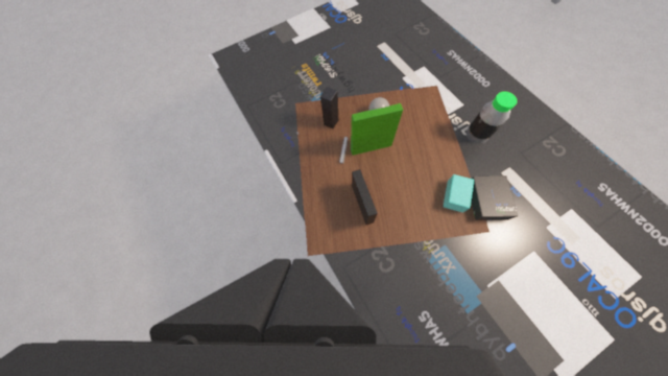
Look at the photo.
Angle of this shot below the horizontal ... 68°
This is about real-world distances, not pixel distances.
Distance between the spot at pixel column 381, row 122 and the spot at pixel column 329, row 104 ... 10.1 centimetres
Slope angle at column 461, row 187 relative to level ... 0°
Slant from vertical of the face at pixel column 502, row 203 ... 90°
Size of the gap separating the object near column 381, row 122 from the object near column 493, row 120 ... 14.6 centimetres
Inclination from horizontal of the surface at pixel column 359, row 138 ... 90°
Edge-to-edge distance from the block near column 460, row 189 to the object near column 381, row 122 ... 11.9 centimetres
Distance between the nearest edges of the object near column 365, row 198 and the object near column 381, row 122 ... 5.8 centimetres
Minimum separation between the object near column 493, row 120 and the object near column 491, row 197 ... 7.8 centimetres
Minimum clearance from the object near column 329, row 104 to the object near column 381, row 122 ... 5.9 centimetres
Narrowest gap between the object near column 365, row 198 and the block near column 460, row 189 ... 12.3 centimetres
